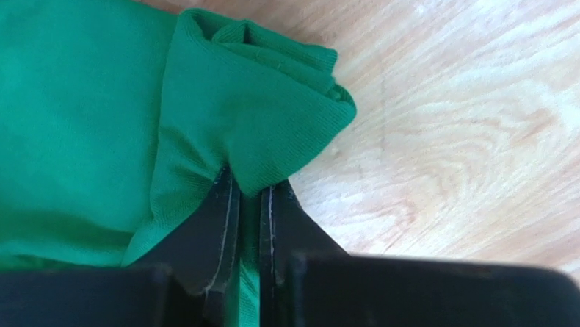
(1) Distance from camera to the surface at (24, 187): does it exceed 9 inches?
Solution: no
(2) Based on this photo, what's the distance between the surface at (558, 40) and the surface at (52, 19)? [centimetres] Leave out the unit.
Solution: 14.9
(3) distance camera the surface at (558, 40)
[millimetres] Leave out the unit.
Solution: 136
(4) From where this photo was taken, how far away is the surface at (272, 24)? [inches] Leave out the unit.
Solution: 5.4
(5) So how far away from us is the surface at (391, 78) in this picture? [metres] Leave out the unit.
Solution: 0.144
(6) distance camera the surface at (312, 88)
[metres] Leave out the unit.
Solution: 0.133
